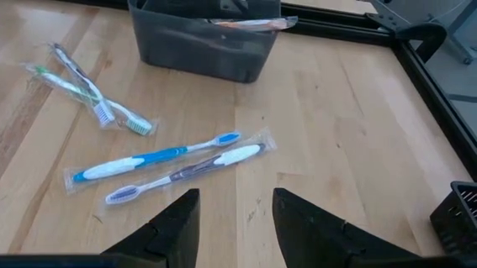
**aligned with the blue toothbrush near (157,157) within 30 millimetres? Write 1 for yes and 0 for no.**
0

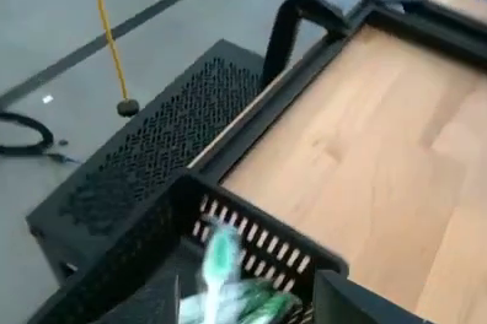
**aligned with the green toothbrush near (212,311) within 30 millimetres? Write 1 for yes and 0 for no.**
0

